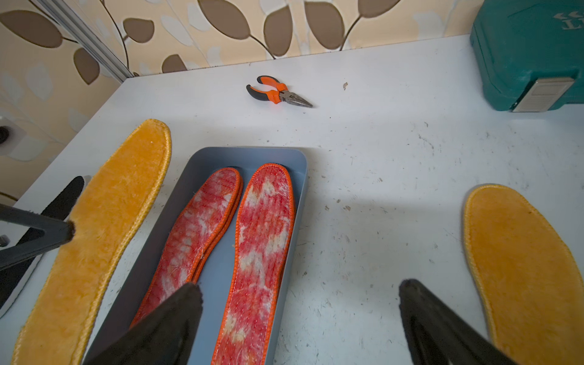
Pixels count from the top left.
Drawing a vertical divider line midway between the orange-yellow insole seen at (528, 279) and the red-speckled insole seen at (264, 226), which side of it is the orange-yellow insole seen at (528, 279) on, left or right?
Right
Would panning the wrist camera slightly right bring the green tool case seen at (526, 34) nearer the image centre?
Yes
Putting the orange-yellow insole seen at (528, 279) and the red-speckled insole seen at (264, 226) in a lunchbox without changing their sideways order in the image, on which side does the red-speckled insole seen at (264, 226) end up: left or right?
Left
